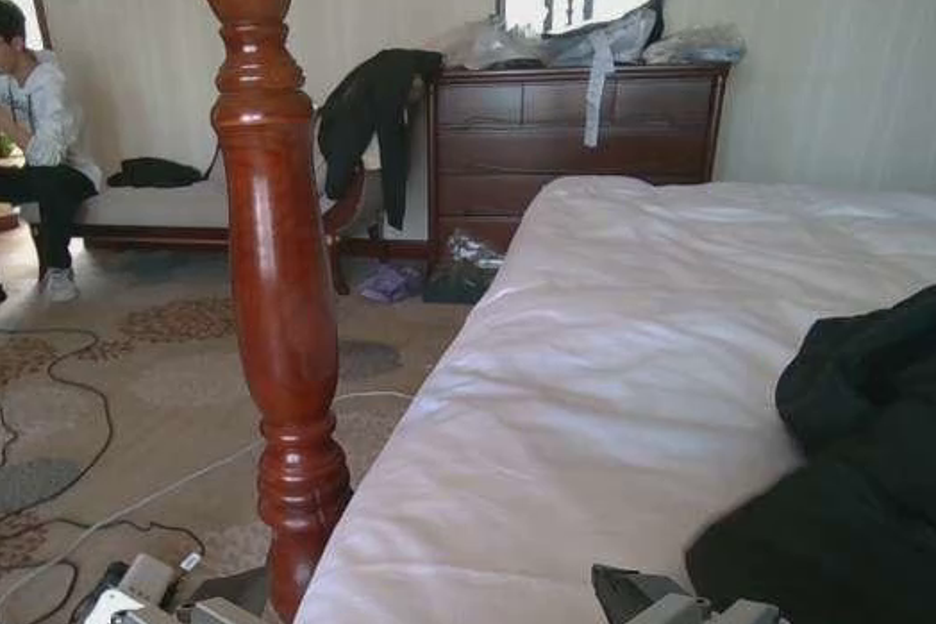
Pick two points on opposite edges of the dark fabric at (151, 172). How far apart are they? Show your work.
Physical size ≈ 43.9 cm
Edge pixels: (117, 172), (200, 172)
Apparent size = 200 - 117 = 83 px
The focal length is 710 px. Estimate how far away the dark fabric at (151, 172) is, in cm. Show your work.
Depth = focal length * physical size / apparent size = 710 * 43.9 / 83 = 375.5 cm
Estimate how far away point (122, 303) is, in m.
3.08
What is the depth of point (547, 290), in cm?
78.8
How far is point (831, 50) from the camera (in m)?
2.93
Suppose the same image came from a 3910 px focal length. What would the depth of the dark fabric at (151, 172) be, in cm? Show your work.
Depth = focal length * physical size / apparent size = 3910 * 43.9 / 83 = 2068.1 cm
